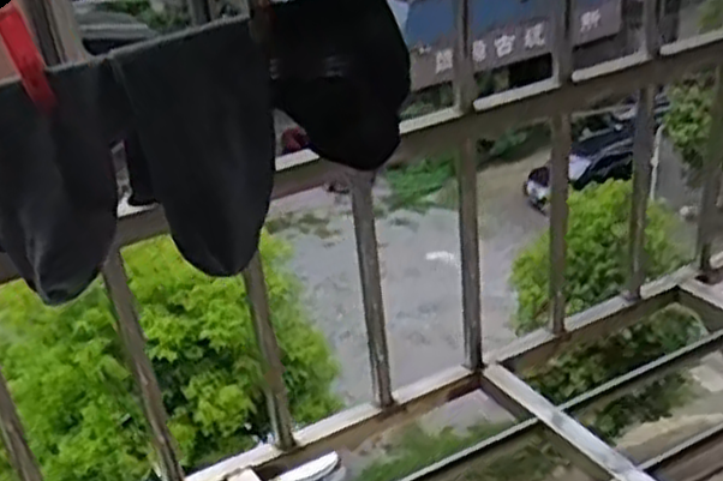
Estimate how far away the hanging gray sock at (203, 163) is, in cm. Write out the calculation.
Endpoints: (170, 35), (242, 271)
Physical size ≈ 15.0 cm
Size in pixels = √((242 − 170)² + (271 − 35)²) = 247 px
Focal length ≈ 910 px
Distance = focal length × physical size ÷ size in pixels = 910 × 15.0 ÷ 247 = 55.3 cm
